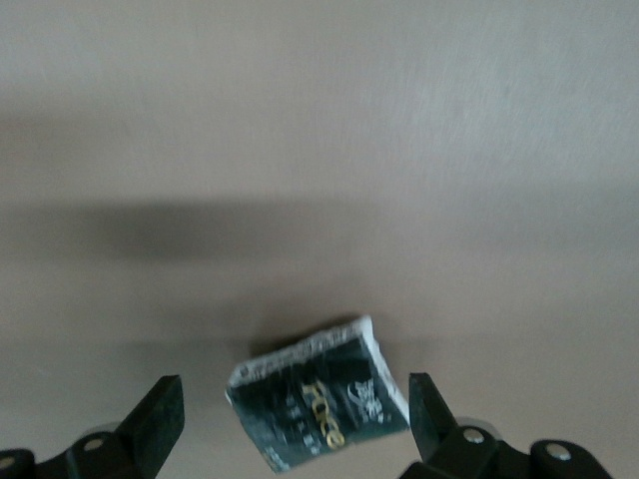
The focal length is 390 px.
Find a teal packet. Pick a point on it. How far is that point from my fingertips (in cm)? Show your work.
Where the fingertips would meet: pixel (296, 381), depth ≈ 16.4 cm
Teal packet: pixel (307, 399), depth ≈ 17.0 cm
Forward = object depth - fingertip depth = 17.0 - 16.4 = 0.6 cm
Right of the fingertips ≈ 0.4 cm
Down from the fingertips ≈ 1.0 cm
Straight-line distance = √(forward² + right² + down²) = √(0.6² + 0.4² + 1.0²) = 1.2 cm
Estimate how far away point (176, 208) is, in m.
0.188
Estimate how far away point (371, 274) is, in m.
0.190
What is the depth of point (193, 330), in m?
0.199
